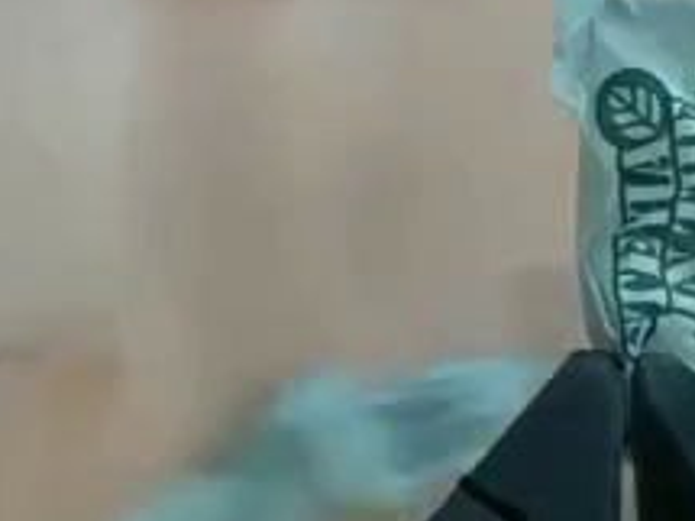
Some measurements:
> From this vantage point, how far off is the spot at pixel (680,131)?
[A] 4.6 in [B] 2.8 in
A
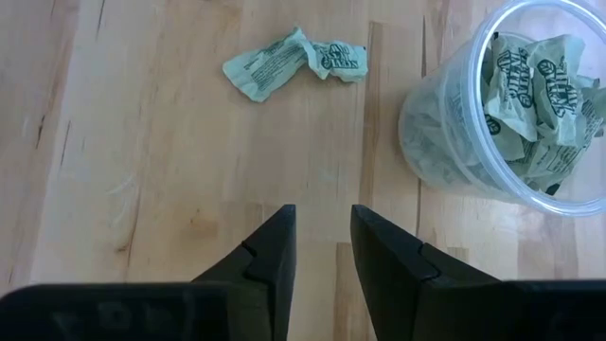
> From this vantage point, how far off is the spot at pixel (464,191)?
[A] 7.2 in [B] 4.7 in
A
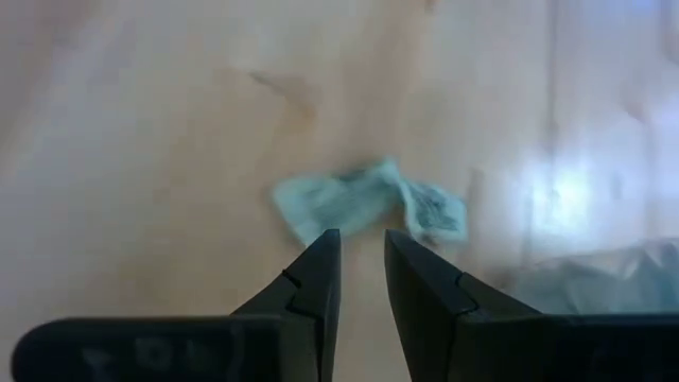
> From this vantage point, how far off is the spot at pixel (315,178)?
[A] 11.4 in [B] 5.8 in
B
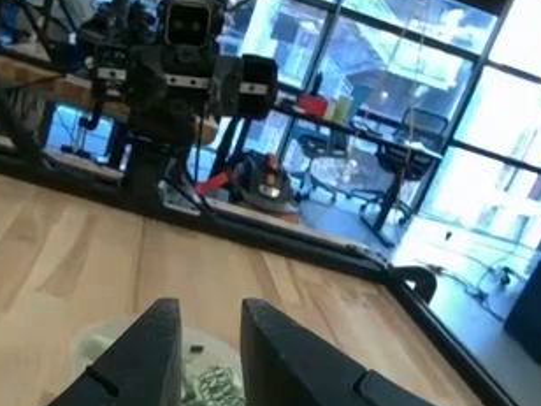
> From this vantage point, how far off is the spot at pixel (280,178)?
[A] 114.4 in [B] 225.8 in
A
